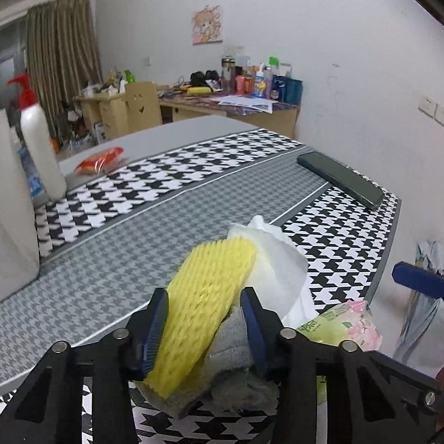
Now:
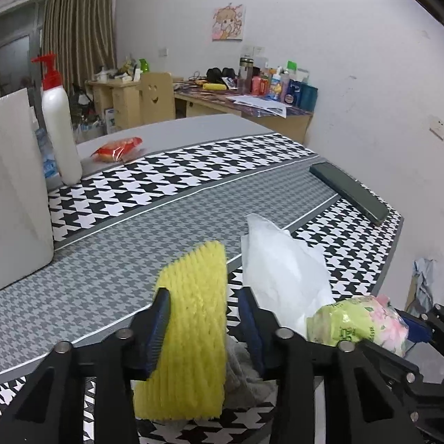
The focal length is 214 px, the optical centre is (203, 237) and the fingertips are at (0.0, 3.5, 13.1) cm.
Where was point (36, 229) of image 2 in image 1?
[17, 246]
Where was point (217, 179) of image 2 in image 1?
[199, 180]
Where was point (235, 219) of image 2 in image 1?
[218, 218]
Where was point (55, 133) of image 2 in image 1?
[35, 151]
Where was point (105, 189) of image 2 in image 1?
[88, 201]
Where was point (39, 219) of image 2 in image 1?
[21, 236]
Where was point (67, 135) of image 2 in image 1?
[46, 152]
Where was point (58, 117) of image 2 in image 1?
[36, 135]
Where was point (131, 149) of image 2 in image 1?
[113, 159]
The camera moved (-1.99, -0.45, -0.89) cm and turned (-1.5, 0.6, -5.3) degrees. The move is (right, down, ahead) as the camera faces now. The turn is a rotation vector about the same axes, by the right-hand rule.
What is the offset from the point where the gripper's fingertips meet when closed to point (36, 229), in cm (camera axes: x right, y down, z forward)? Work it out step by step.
Match in image 1: (17, 246)
Lens distortion: too large to triangulate
Depth ≈ 14.2 cm
Right of the camera ≈ -14.4 cm
Down from the camera ≈ -0.7 cm
Offset = (right, down, depth) - fingertips = (-14.4, -0.7, 14.2) - (0.0, 3.5, 13.1) = (-14.4, -4.2, 1.1) cm
Between the fingers? no
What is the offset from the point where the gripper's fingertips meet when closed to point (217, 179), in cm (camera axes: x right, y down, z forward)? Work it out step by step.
Match in image 1: (199, 180)
Lens distortion: small
Without the rotation = (199, 180) rotated by (1.5, -0.6, 5.3) degrees = (202, 174)
Disparity in x = 202 - 217 = -15 px
Pixels from centre = 202 - 203 = -1 px
Depth = (focal length * move right - pixels from centre * move ahead) / disparity = (214 * (-1.99) - (-1) * (-0.89)) / (-15) = (-425.86 - 0.89) / (-15) = -426.75 / (-15) = 28.4 cm
Right of the camera ≈ 1.9 cm
Down from the camera ≈ -8.0 cm
Offset = (right, down, depth) - fingertips = (1.9, -8.0, 28.4) - (0.0, 3.5, 13.1) = (1.9, -11.5, 15.3) cm
Between the fingers? no
